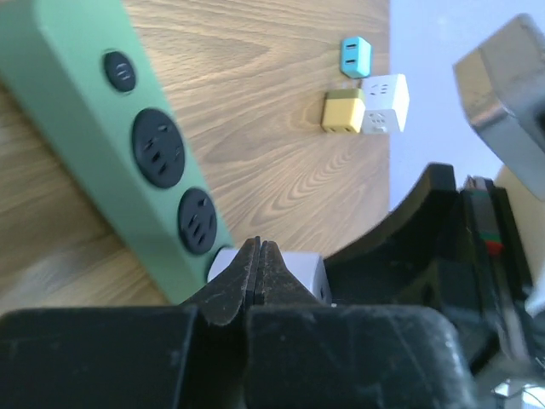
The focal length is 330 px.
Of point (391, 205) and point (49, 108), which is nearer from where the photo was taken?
point (49, 108)

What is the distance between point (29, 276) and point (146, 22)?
5.54 inches

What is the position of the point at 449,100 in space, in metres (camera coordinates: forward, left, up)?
(0.626, -0.330, 0.205)

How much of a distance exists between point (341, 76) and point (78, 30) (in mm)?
357

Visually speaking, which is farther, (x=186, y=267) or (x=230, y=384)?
(x=186, y=267)

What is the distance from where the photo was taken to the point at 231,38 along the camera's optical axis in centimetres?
23.9

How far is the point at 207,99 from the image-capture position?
0.224m

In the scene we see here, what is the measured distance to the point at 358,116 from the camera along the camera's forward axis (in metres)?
0.374

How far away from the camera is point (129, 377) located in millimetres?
30

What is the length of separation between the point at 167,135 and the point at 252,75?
13.1 cm

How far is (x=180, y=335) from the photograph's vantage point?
3.6 centimetres

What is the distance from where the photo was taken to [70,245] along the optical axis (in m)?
0.157

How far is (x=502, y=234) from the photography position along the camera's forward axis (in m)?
0.118

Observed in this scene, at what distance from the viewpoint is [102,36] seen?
0.129 metres

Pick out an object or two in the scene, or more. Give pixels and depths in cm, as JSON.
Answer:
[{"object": "teal adapter", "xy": [356, 56], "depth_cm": 40.5}]

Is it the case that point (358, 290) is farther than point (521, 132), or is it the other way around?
point (358, 290)

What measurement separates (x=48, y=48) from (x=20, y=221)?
0.072 m

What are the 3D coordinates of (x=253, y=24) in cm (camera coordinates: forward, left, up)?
(26.0, 1.7, 14.5)
